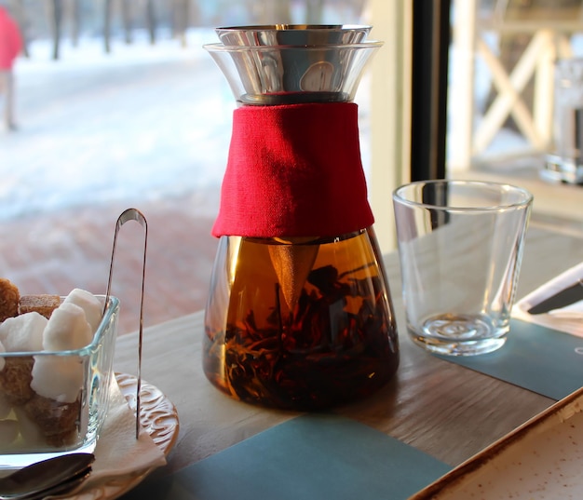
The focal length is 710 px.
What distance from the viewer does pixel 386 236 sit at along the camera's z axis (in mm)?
1402

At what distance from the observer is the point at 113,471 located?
0.34 meters

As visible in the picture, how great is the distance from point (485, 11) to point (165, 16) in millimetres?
889

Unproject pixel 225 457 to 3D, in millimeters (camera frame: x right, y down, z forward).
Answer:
(-37, 118, 403)

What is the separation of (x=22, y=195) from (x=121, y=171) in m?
0.35

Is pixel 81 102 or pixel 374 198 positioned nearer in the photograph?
pixel 374 198

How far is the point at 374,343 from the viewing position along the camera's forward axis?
0.45 meters

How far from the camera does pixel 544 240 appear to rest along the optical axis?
2.56 ft

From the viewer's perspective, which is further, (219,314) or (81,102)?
(81,102)

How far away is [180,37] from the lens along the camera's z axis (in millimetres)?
2115

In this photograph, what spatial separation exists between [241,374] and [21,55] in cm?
171

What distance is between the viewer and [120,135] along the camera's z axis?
2.54 m

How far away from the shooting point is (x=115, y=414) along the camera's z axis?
40cm

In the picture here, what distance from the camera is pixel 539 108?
204cm

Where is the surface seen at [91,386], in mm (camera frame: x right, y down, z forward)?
(-100, 69, 355)

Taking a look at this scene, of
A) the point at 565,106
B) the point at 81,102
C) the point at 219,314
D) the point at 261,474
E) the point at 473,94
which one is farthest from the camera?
the point at 81,102

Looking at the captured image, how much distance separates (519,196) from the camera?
543 millimetres

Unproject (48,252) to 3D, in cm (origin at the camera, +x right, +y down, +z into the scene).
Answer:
(-77, 1, 224)

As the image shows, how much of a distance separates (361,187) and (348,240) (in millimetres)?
35

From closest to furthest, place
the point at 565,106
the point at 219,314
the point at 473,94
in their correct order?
the point at 219,314 < the point at 565,106 < the point at 473,94

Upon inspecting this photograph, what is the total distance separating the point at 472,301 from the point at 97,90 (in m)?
2.03

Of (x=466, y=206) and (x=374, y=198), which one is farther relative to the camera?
(x=374, y=198)

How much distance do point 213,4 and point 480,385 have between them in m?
1.76
